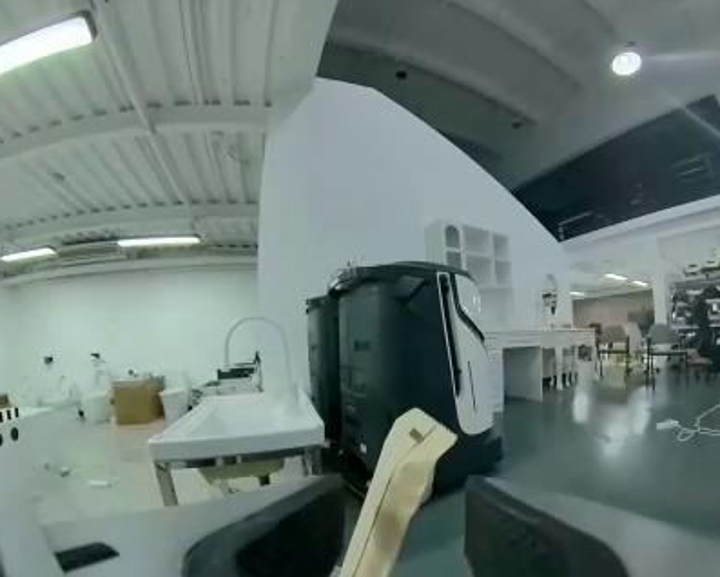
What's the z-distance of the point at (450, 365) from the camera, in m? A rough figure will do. I'd say 1.11 meters.
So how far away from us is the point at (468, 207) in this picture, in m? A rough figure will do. Approximately 3.13 meters.
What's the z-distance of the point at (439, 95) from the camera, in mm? Estimated at 5537 millimeters.
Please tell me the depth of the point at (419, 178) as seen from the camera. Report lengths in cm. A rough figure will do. It's roughly 298 centimeters from the lens.
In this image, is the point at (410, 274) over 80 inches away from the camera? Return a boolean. false
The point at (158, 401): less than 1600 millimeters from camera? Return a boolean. false
